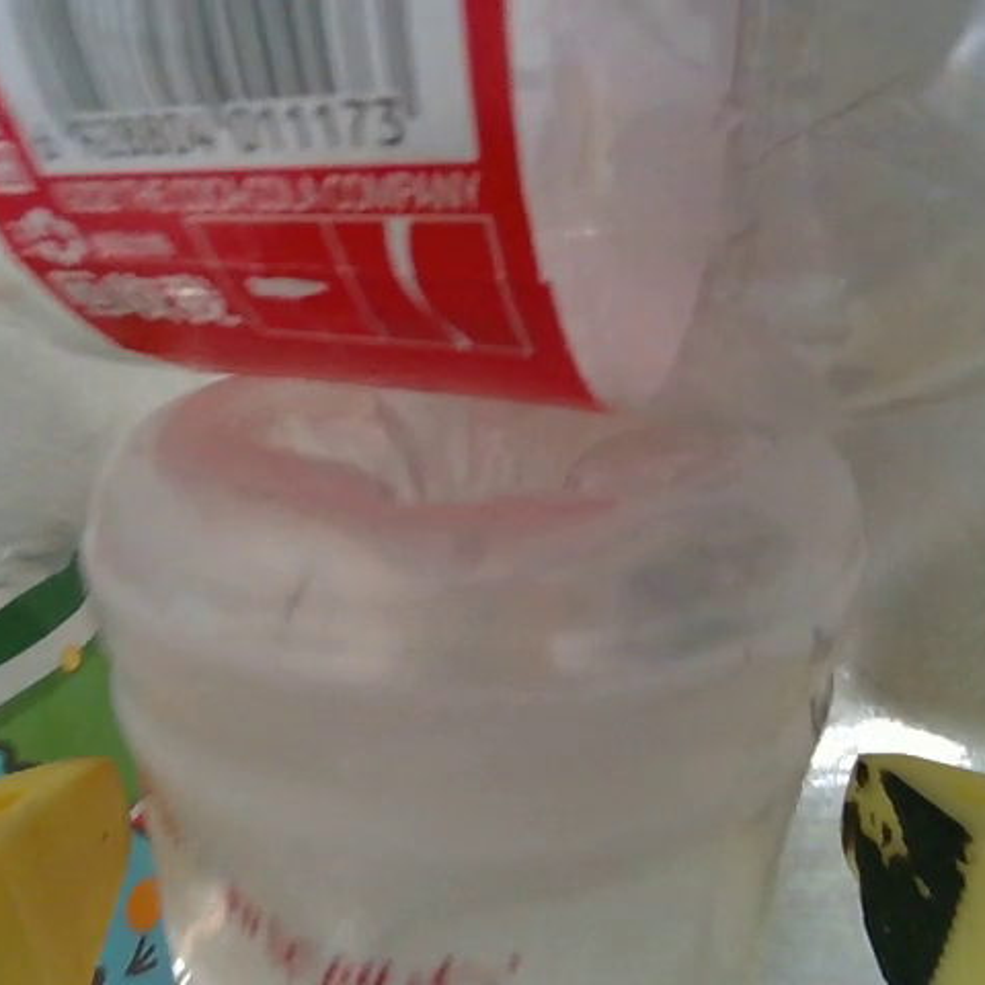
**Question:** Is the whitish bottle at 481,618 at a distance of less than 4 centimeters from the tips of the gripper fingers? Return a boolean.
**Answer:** true

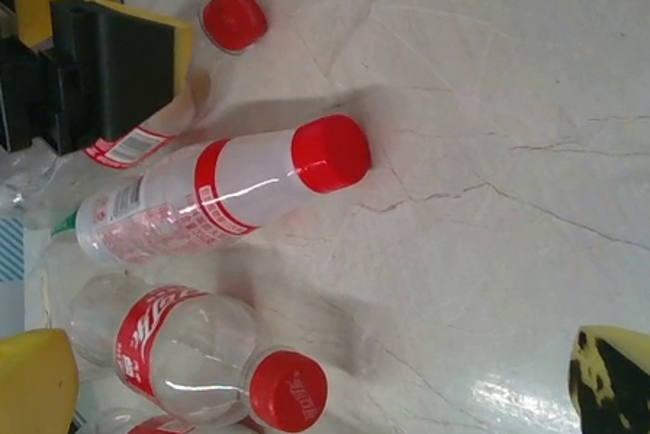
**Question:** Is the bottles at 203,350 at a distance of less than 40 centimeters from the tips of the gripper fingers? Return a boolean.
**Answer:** true

